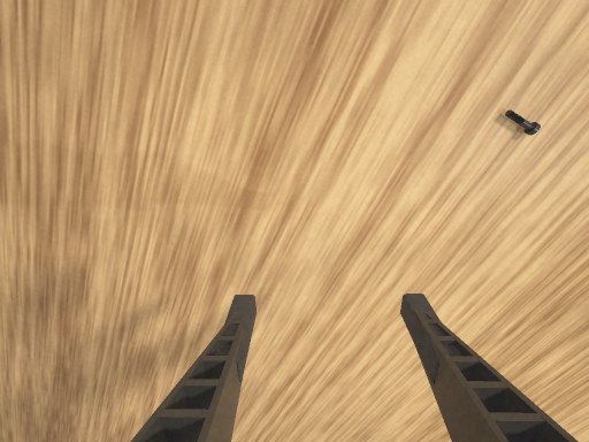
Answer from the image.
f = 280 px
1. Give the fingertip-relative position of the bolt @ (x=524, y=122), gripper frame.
Roughly 12.2 centimeters right, 7.4 centimeters up and 8.0 centimeters forward.
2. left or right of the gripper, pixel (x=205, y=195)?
I'm going with left.
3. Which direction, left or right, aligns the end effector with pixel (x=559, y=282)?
Pixel (x=559, y=282)? right.
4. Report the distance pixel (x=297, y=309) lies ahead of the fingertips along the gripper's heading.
Still 9.5 centimeters.
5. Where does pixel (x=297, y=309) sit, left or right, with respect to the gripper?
Left.
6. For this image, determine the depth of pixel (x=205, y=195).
Pixel (x=205, y=195) sits about 20.5 centimeters away.
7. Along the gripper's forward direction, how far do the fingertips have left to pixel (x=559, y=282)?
Approx. 9.1 centimeters.
